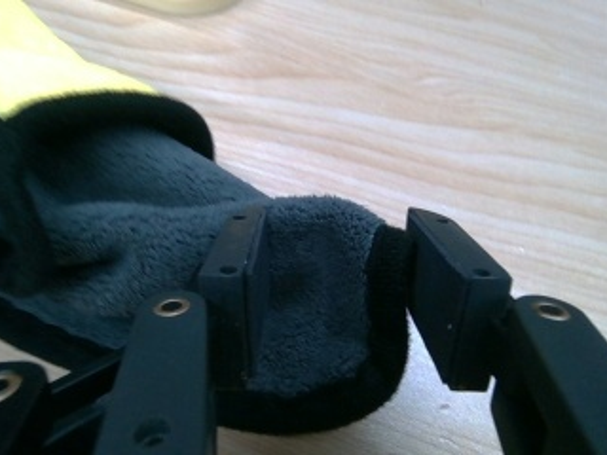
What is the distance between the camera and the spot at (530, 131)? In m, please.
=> 0.198
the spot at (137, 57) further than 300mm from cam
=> No
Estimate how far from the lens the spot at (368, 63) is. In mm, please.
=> 216
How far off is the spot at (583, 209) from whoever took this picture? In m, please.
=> 0.174
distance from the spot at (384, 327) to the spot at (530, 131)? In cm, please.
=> 15.3
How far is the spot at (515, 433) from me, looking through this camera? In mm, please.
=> 65
